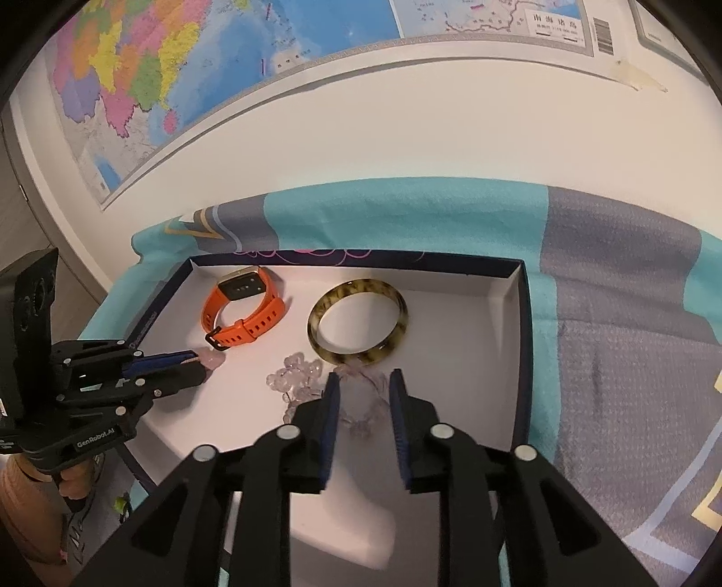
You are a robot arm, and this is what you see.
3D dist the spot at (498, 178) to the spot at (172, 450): 0.307 m
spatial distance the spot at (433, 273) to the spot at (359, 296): 0.051 m
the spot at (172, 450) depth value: 0.141 m
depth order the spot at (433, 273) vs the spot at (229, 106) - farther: the spot at (229, 106)
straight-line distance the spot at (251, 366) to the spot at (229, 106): 0.242 m
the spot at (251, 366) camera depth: 0.170 m
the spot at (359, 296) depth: 0.183 m
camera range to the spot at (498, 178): 0.171 m
